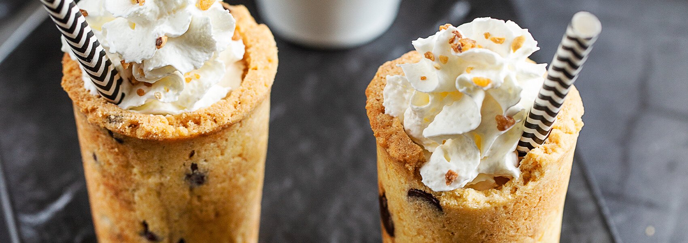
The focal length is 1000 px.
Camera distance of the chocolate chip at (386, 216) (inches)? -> 11.5 inches
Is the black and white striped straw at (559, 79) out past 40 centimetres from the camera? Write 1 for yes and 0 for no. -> 0
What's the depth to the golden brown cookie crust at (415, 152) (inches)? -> 10.2 inches
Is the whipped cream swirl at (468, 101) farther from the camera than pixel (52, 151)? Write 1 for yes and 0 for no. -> 0
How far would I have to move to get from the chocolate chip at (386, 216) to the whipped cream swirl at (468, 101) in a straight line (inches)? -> 2.2 inches
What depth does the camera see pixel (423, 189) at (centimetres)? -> 26.1 centimetres
